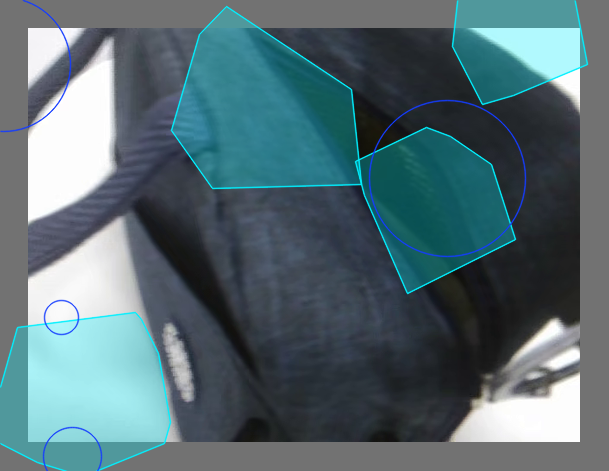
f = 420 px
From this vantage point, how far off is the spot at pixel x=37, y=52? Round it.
12 in
